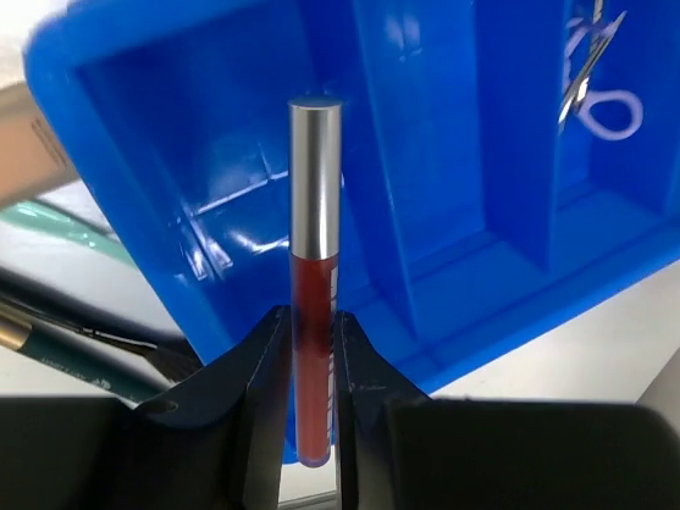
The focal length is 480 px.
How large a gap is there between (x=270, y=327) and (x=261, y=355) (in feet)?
0.072

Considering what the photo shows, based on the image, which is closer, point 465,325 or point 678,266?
point 465,325

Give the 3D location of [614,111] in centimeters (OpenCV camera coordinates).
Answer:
(15.5, -8.1, 27.3)

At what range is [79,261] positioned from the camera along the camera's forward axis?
216 mm

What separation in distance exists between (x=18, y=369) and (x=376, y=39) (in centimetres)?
23.4

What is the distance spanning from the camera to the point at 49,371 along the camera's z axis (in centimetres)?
23.9

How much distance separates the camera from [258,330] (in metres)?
0.121

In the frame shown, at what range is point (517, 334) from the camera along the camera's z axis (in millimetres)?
242

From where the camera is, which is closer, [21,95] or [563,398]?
[21,95]

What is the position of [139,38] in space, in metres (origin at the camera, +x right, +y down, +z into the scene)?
(-0.047, -0.051, 0.111)

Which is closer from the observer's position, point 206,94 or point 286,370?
point 286,370

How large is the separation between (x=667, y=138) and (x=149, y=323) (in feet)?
0.954

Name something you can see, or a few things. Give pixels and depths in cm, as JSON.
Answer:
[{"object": "blue tray", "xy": [426, 153], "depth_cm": 25.9}]

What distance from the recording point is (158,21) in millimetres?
111

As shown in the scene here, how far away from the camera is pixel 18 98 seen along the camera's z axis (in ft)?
0.513

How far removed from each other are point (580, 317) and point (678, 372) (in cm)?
30.4

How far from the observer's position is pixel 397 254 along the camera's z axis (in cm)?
21.8

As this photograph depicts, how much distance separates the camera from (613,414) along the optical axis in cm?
3.3
